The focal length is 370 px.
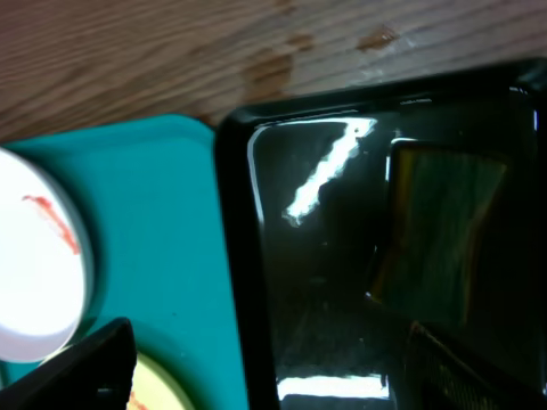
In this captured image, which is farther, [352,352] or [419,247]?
[352,352]

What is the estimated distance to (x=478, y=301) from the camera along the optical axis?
0.736 ft

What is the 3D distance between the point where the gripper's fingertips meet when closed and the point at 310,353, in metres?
0.181

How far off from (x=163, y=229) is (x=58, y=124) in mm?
125

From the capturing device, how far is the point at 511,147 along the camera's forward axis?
207 millimetres

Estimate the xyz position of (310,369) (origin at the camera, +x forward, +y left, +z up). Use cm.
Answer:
(26.1, -2.6, -11.6)

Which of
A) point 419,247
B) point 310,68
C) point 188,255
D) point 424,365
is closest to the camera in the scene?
point 424,365

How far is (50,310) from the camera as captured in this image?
0.315m

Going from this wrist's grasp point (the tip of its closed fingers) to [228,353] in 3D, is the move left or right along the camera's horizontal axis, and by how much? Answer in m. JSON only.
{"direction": "left", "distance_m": 0.032}

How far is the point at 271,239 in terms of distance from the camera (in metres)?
0.254

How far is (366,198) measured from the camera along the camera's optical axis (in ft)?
0.767

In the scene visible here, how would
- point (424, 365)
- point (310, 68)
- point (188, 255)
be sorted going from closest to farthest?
point (424, 365) → point (310, 68) → point (188, 255)

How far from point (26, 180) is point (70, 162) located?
36mm

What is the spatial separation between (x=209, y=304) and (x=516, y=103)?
23.6 cm

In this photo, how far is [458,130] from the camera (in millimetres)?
214

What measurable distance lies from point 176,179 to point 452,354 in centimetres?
22.8

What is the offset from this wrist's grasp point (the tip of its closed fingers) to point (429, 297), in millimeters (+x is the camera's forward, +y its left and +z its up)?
(116, -90, -18)

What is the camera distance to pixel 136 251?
288 millimetres

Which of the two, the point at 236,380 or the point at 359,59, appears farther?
the point at 236,380

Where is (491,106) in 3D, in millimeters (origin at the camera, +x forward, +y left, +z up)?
(207, -122, 55)

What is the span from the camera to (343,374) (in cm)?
25.6

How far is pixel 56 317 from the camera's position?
314 millimetres

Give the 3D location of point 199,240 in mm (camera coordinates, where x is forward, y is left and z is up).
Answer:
(271, 54, -26)

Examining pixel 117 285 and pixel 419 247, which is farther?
pixel 117 285

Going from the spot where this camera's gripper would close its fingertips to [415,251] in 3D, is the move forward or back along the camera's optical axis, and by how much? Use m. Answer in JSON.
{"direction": "forward", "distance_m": 0.115}

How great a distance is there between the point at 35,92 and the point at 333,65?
0.241 m

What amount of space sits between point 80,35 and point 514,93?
0.298 meters
